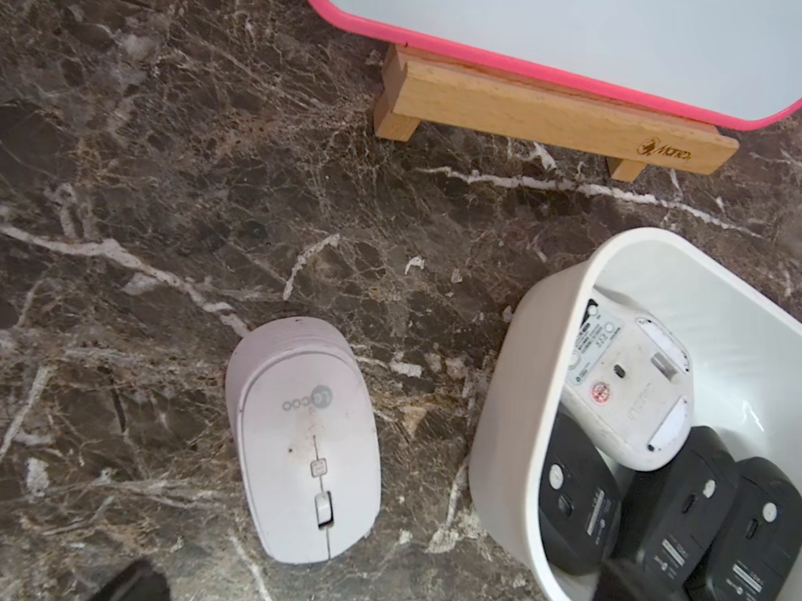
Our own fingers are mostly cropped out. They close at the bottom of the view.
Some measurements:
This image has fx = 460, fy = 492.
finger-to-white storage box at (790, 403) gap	32cm
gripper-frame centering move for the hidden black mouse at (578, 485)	Right by 10cm / down by 8cm
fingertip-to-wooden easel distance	16cm
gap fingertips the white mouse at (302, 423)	9cm
